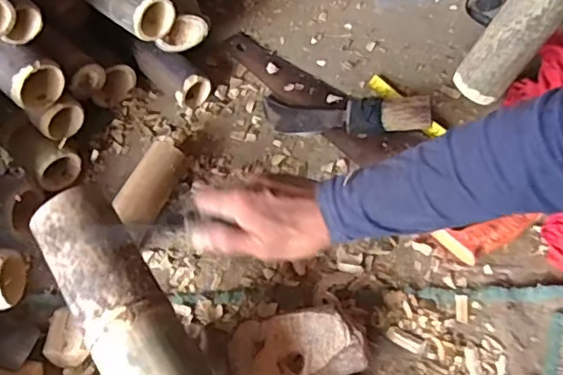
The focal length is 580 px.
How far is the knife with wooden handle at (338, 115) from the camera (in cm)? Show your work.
Edge pixels: (266, 116), (432, 115)
Actual size ~ 23.2 cm
Size in the image = sqrt((432 - 266)**2 + (116 - 115)**2) = 166 px
Distance from the camera = focal length * actual size / size in the image = 580 * 23.2 / 166 = 81.1 cm
